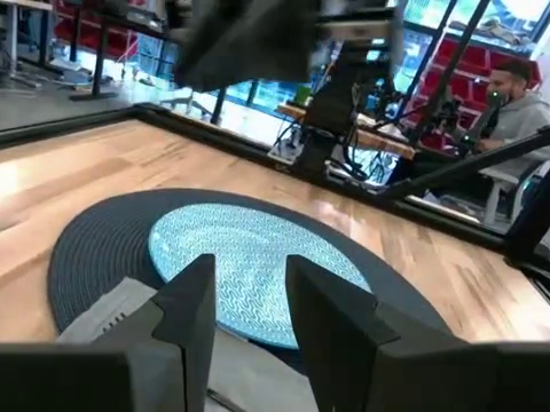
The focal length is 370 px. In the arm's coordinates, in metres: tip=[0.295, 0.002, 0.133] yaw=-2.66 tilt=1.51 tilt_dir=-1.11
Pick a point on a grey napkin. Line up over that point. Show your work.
Grey napkin: at (251, 377)
Going straight down, the gripper lands: below the image
Error right in the image ≈ 0.048 m
Error up in the image ≈ 0.082 m
Image right, in the arm's axes = (cos(yaw), sin(yaw)) = (cos(-2.66), sin(-2.66)) = (-0.886, -0.463)
Image up, in the arm's axes = (-sin(yaw), cos(yaw)) = (0.463, -0.886)
Move = error right × image right + error up × image up = 0.048 × (-0.886, -0.463) + 0.082 × (0.463, -0.886) = (-0.005, -0.095) m
Goal = tip + move = (0.295, 0.002) + (-0.005, -0.095) = (0.290, -0.093) m
Distance to move = √((-0.005)² + (-0.095)²) = 0.095 m
Lined up before moving (within 0.02 m)? 0.095 ≥ 0.02, so no
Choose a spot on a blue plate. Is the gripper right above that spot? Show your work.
Blue plate: at (249, 238)
Going straight down, the gripper lands: below the image
Error right in the image ≈ 0.055 m
Error up in the image ≈ 0.258 m
Image right, in the arm's axes = (cos(yaw), sin(yaw)) = (cos(-2.66), sin(-2.66)) = (-0.886, -0.463)
Image up, in the arm's axes = (-sin(yaw), cos(yaw)) = (0.463, -0.886)
Move = error right × image right + error up × image up = 0.055 × (-0.886, -0.463) + 0.258 × (0.463, -0.886) = (0.071, -0.254) m
Goal = tip + move = (0.295, 0.002) + (0.071, -0.254) = (0.366, -0.252) m
Distance to move = √(0.071² + (-0.254)²) = 0.264 m
Lined up (within 0.02 m)? 0.264 ≥ 0.02, so no
